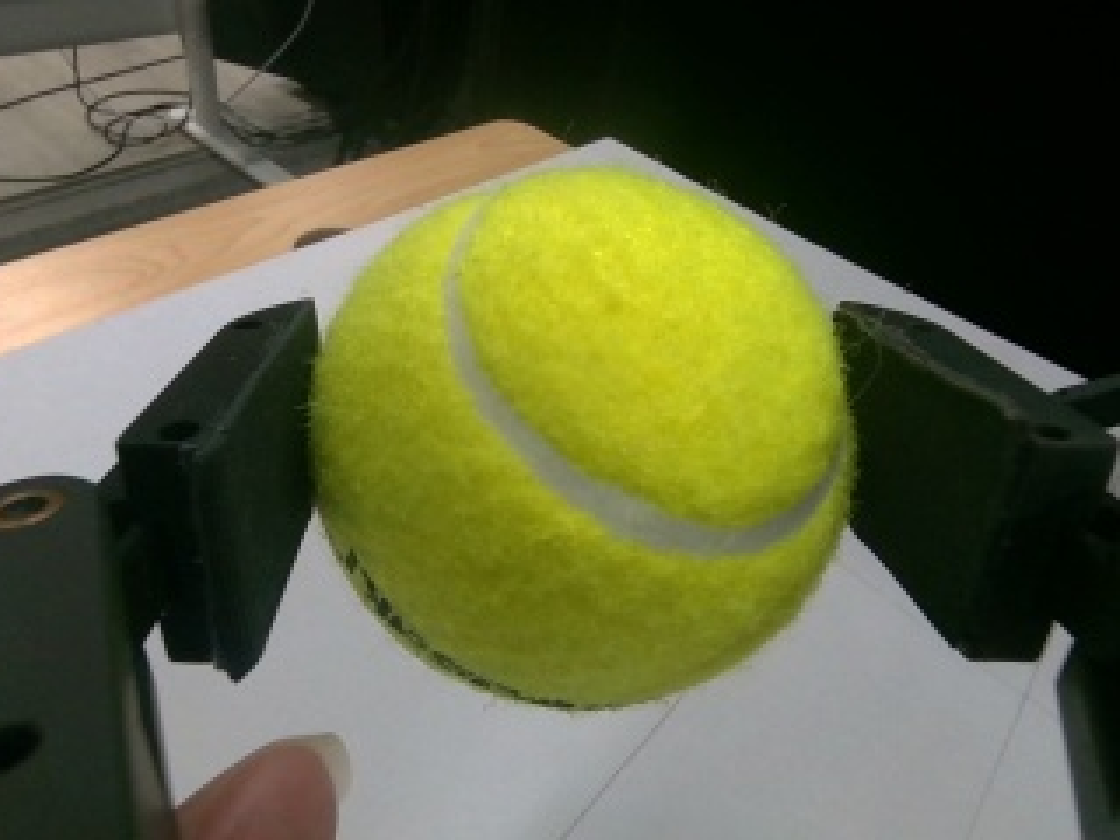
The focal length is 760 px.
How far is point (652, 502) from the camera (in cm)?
6.4
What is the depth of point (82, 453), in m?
0.296
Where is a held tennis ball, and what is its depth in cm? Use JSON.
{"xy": [579, 428], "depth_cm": 6.3}
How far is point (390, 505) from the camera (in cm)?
6.9
